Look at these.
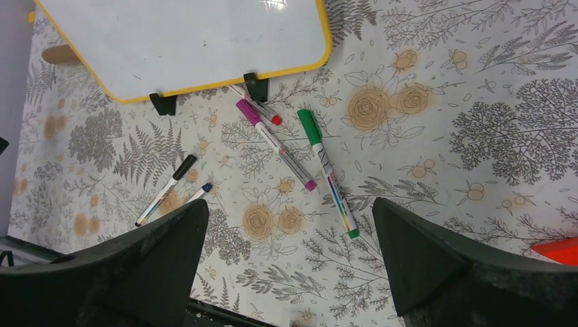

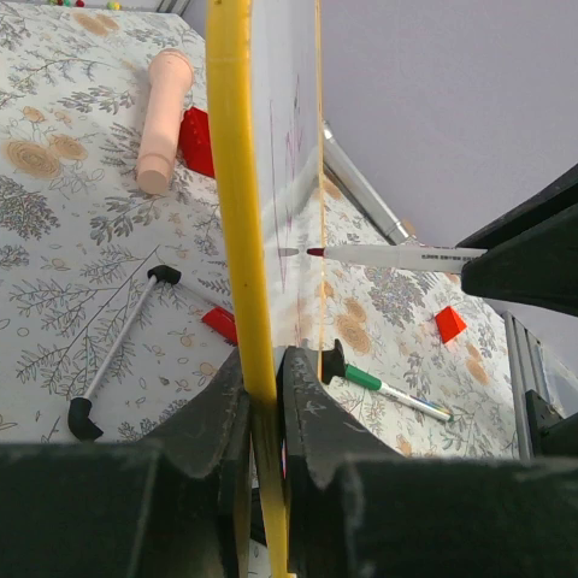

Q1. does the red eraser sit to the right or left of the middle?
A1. Left

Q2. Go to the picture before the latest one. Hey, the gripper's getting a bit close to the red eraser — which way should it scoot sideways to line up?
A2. Right

